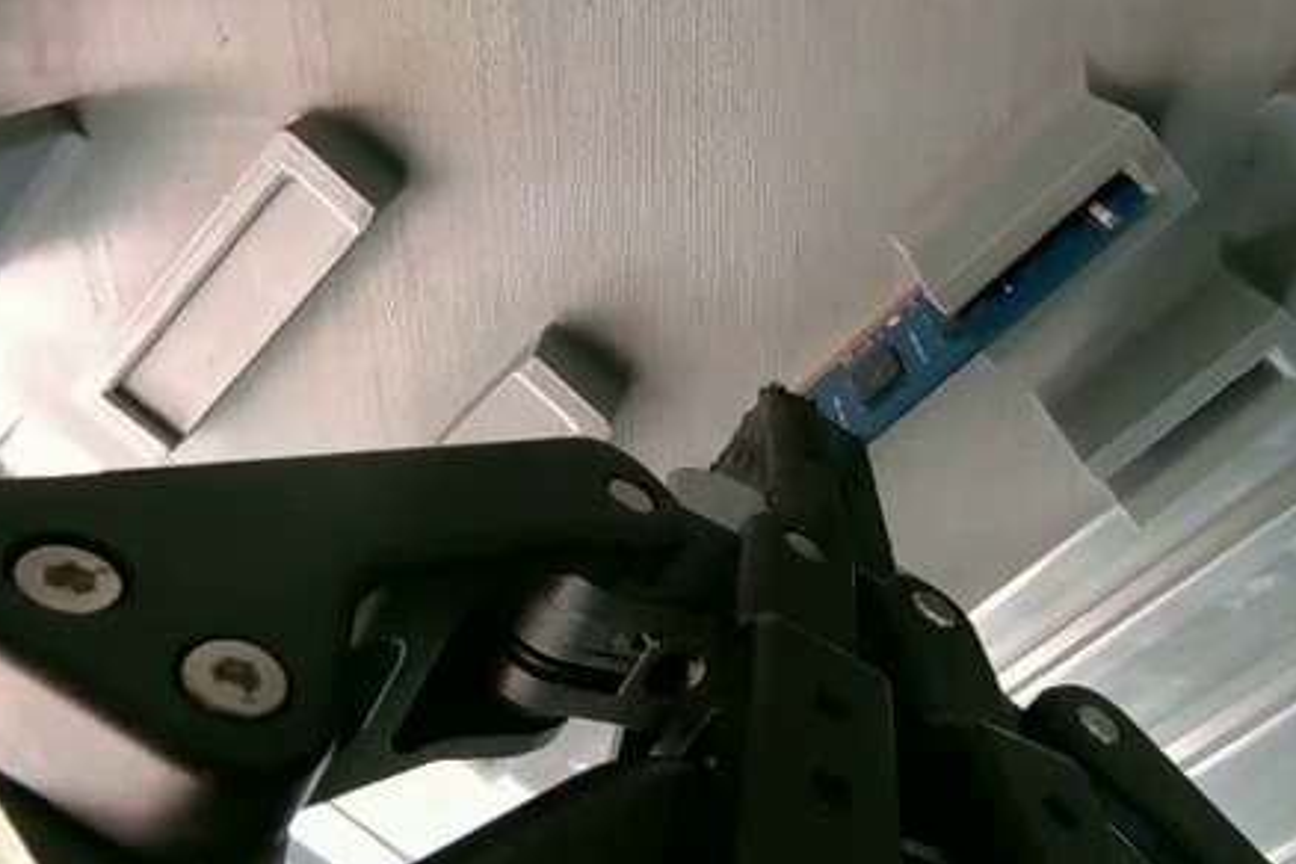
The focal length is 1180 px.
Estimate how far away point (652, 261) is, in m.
0.184
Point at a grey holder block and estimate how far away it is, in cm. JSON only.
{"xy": [318, 184], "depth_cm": 16.8}
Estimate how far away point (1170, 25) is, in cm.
16.7
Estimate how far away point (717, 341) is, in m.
0.190
